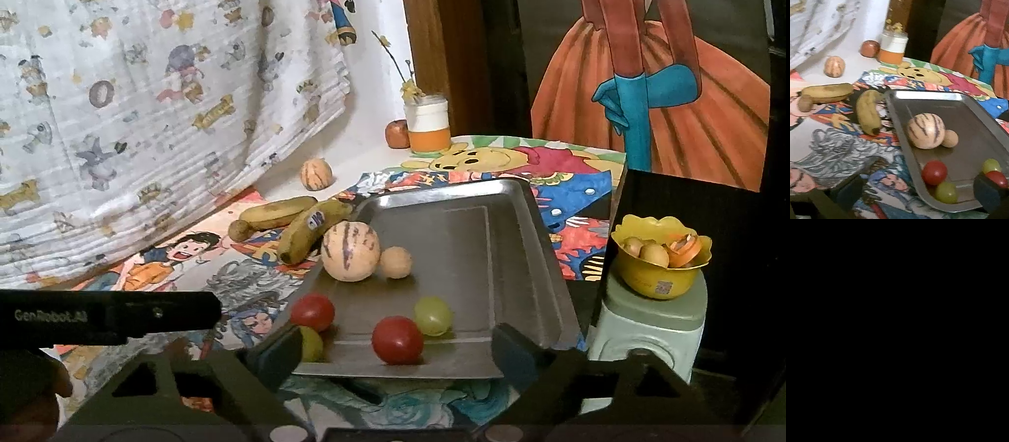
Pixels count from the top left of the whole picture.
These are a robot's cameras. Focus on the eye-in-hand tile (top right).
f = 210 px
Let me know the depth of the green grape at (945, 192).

about 20.0 cm

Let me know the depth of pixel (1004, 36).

about 79.0 cm

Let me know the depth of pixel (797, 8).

about 31.9 cm

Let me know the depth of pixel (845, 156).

about 24.4 cm

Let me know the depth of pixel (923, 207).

about 19.7 cm

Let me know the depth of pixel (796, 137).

about 25.0 cm

